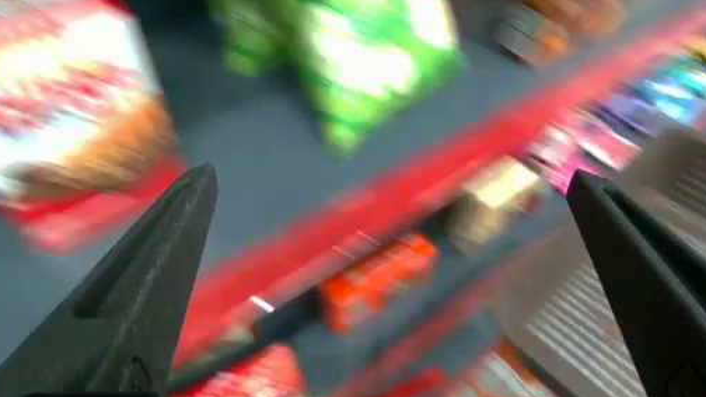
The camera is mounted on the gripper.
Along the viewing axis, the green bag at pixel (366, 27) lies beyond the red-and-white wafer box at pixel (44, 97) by 4.0 inches.
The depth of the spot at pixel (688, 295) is 3.1 inches.
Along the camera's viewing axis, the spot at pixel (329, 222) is 13.1 inches out.
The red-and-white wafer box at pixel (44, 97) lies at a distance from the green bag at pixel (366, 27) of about 8.3 inches.
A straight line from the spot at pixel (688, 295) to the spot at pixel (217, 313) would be 10.7 inches long.
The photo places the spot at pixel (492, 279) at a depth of 33.0 inches.
